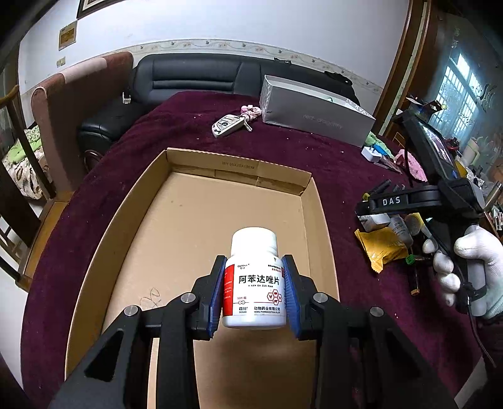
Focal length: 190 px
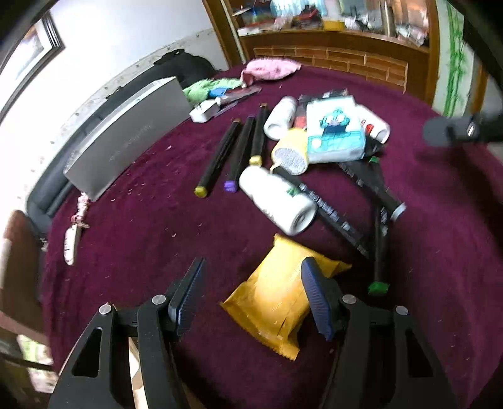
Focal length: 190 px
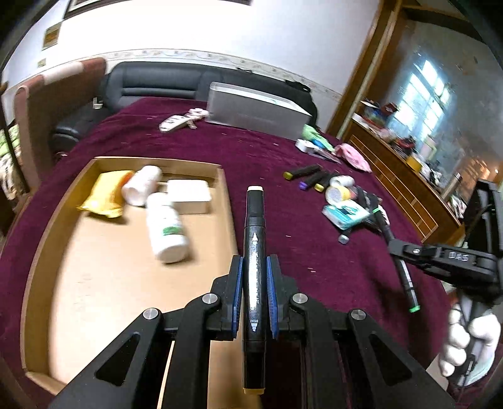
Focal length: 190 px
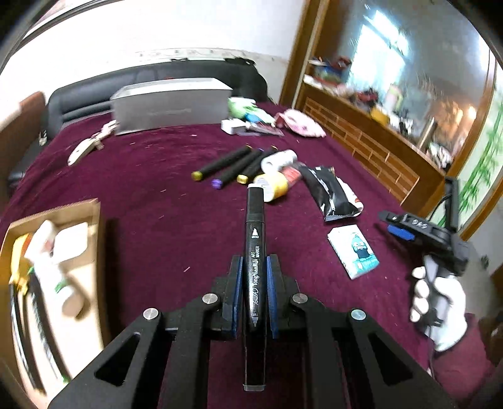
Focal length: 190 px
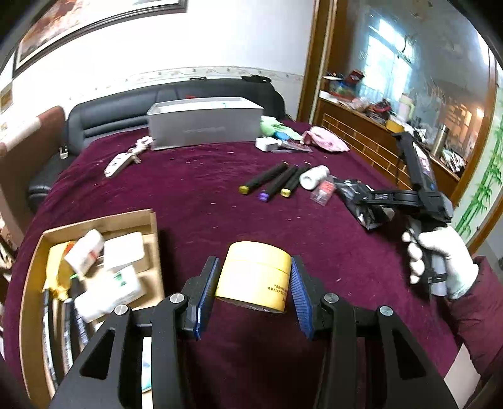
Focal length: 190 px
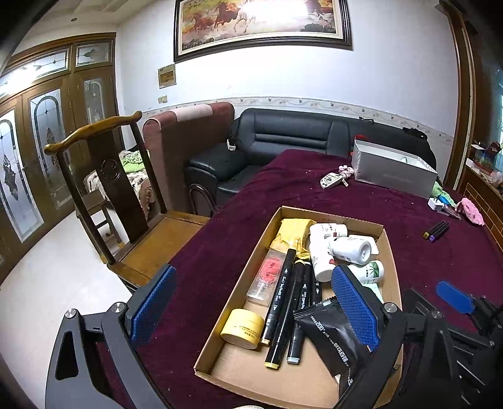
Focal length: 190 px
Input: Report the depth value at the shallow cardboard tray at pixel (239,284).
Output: about 0.212 metres
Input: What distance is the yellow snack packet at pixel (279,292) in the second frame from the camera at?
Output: about 0.121 metres
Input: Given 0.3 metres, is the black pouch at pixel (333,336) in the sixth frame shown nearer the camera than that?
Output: yes
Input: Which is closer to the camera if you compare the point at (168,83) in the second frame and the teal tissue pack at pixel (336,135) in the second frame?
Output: the teal tissue pack at pixel (336,135) in the second frame
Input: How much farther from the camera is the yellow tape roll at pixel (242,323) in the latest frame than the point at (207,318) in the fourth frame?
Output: 0.098 metres
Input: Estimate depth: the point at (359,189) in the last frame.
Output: about 0.478 metres
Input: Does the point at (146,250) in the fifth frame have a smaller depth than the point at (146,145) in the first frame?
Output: yes
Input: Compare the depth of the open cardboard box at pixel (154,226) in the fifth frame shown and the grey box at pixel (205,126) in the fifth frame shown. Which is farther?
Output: the grey box
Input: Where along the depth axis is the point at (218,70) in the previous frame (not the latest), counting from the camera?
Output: about 1.280 metres
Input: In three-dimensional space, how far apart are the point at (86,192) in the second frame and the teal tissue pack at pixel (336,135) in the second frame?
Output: about 0.419 metres
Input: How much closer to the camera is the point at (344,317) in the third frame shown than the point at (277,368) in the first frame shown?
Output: 0.054 metres
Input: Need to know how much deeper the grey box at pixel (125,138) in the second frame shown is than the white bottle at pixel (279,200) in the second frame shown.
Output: about 0.130 metres
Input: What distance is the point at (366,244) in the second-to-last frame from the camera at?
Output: about 0.266 metres
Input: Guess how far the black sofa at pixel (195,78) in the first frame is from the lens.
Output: about 1.064 metres
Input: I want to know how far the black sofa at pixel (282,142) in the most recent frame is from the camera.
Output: about 1.486 metres
